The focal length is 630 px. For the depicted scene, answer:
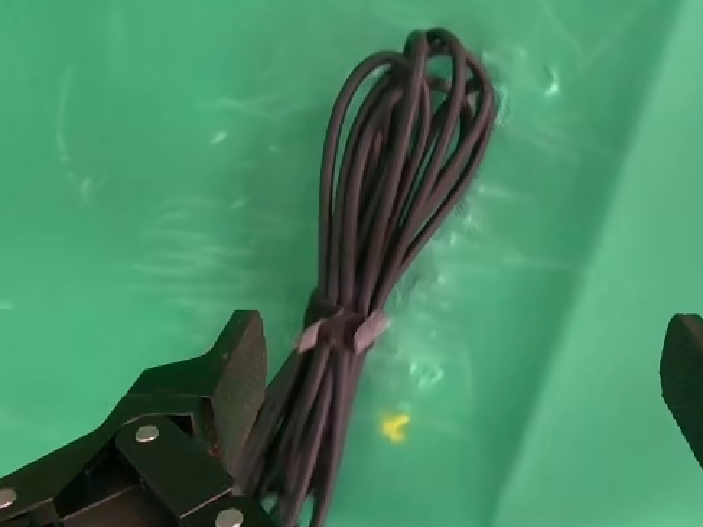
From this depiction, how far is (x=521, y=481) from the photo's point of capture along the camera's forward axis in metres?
0.23

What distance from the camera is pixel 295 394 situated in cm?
20.2

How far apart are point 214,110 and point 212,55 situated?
0.02 metres

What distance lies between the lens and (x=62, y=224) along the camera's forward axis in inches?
9.11

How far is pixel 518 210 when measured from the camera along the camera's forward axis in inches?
8.37

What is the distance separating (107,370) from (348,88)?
5.26 inches

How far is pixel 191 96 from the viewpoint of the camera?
22.0 centimetres

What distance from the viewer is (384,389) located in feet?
0.75

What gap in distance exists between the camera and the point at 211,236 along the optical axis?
226mm

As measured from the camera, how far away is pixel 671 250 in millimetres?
209

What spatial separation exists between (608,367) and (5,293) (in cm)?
21.7

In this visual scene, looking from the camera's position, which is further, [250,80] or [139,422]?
[250,80]

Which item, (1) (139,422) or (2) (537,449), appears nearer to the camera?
(1) (139,422)

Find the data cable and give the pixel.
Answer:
[387,249]

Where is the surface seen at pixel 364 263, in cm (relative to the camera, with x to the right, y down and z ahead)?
(0.5, 0.0, 20.0)

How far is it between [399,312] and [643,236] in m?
0.09

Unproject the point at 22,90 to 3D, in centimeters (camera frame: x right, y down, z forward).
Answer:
(-10.9, -5.8, 22.7)
